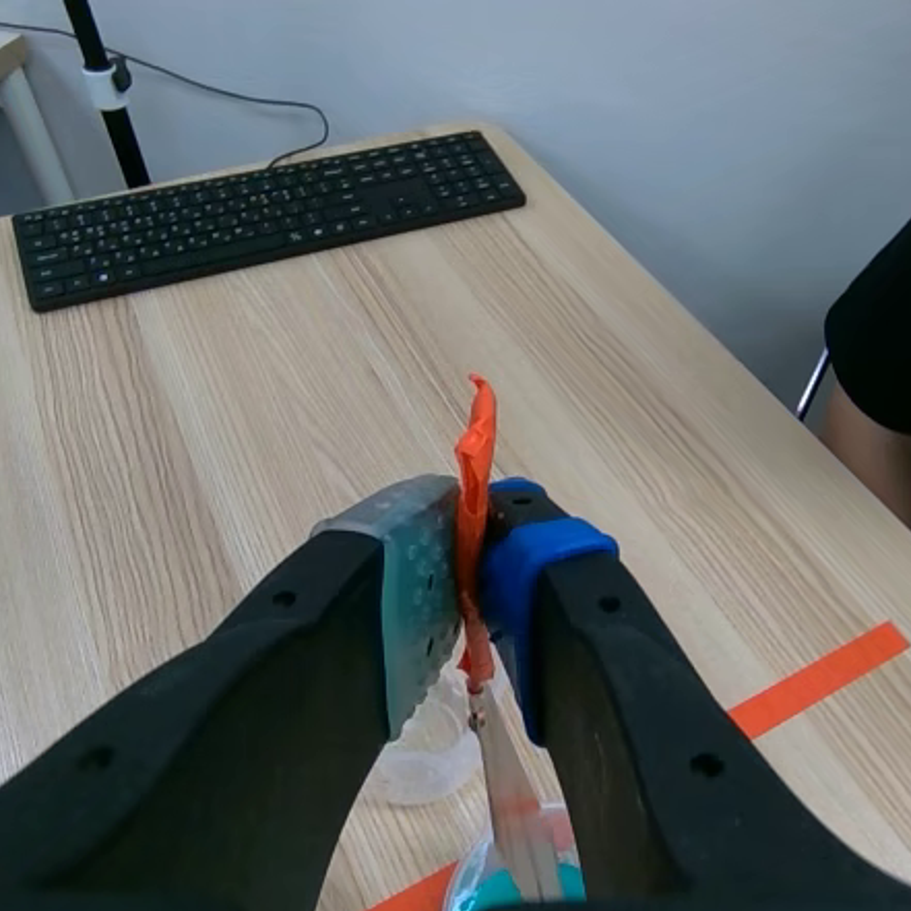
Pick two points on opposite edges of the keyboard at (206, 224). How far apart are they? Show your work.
Physical size: about 41.8 cm
Edge pixels: (21, 265), (497, 161)
Size in pixels = sqrt((497 - 21)^2 + (265 - 161)^2) = 487 px
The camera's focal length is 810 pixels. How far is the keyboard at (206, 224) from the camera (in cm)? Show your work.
Depth = focal length * physical size / size in pixels = 810 * 41.8 / 487 = 69.5 cm
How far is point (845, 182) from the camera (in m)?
0.825
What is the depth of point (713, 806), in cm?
6.2
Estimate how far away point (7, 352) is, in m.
0.591
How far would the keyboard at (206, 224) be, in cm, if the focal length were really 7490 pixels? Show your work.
Depth = focal length * physical size / size in pixels = 7490 * 41.8 / 487 = 642.9 cm
